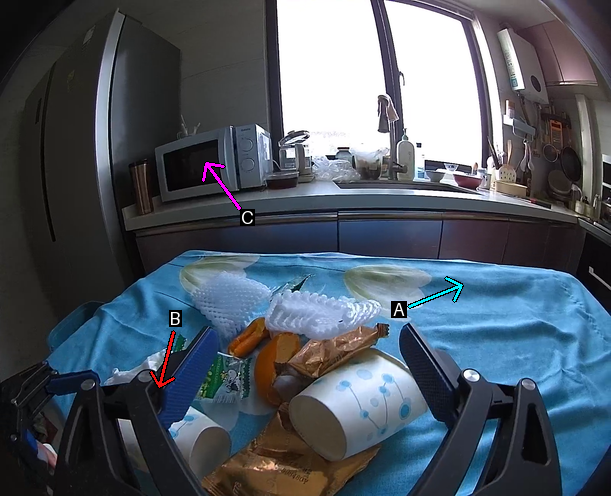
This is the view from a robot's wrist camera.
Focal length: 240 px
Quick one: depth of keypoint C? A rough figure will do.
748 mm
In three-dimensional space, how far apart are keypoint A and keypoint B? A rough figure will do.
368 mm
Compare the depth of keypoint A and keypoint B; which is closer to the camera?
Keypoint B
